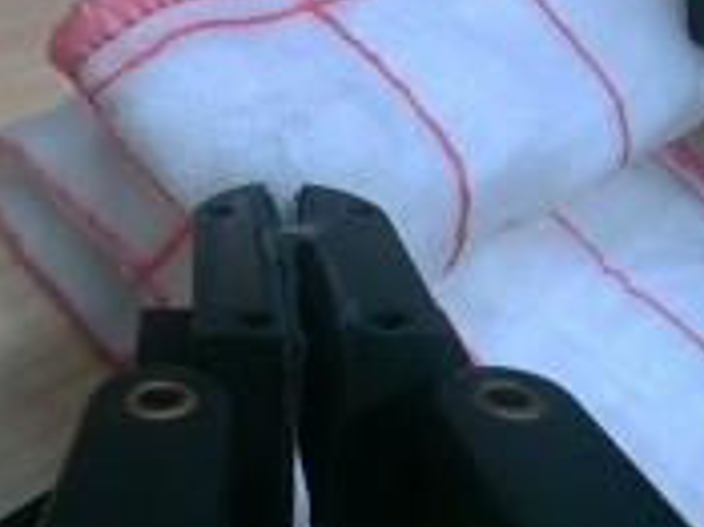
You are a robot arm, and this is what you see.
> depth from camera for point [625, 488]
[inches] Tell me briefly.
The distance from the camera to point [625, 488] is 2.6 inches.
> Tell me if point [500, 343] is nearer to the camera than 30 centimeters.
Yes.
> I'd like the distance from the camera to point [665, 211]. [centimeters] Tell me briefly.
The camera is separated from point [665, 211] by 20.0 centimeters.
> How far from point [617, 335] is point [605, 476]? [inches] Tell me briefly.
The distance of point [605, 476] from point [617, 335] is about 4.4 inches.
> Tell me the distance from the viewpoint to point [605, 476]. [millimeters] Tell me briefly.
The depth of point [605, 476] is 66 millimeters.
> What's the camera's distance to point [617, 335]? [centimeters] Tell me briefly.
Looking through the camera, point [617, 335] is about 17.4 centimeters away.
